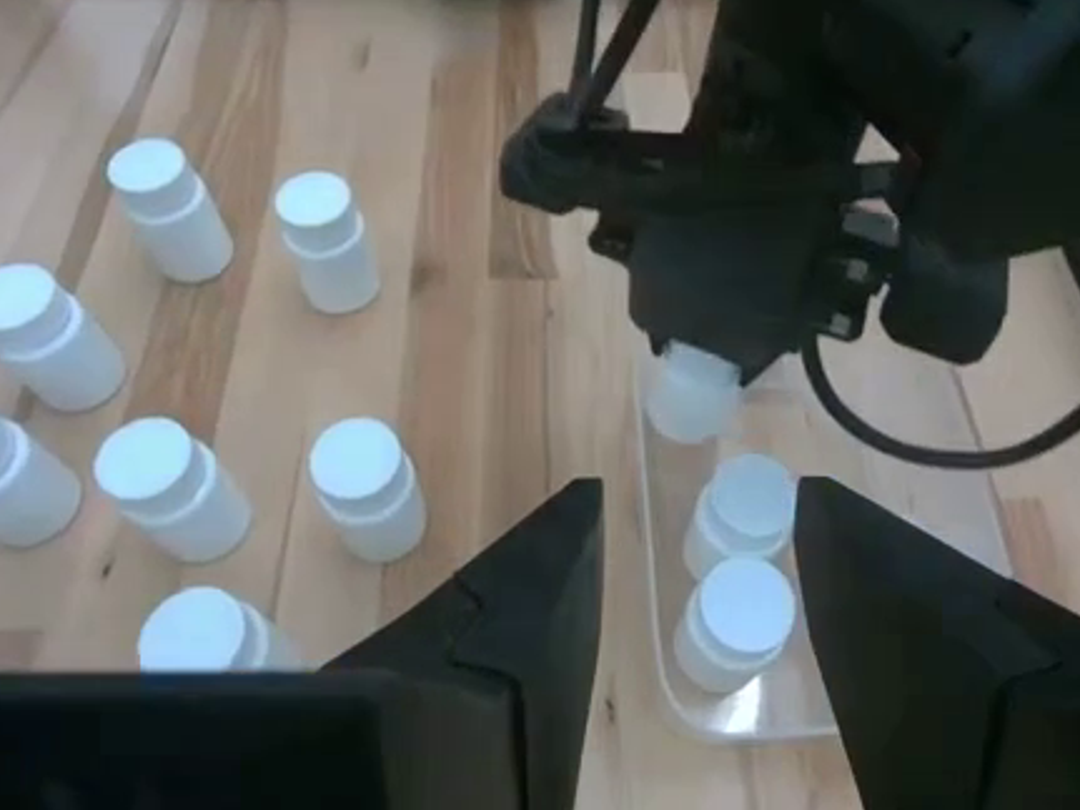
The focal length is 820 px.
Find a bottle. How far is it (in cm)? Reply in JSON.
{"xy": [28, 317], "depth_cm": 34.7}
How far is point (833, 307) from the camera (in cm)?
29.1
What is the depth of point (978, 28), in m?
0.163
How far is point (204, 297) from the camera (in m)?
0.443
